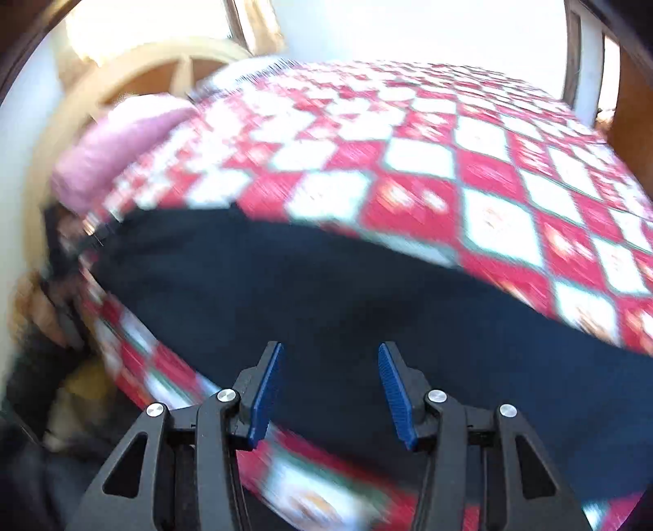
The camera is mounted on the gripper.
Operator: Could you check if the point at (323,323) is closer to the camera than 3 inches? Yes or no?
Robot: No
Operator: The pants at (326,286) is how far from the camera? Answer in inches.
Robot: Roughly 7.5 inches
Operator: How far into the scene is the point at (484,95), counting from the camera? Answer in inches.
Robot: Roughly 17.2 inches
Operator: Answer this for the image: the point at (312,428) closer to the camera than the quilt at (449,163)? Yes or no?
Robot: Yes
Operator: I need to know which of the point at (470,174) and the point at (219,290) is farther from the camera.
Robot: The point at (470,174)
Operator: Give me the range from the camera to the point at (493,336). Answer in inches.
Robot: Roughly 5.7 inches
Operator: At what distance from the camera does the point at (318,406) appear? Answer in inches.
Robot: Roughly 6.0 inches
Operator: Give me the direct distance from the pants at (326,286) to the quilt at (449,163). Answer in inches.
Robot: Roughly 9.0 inches
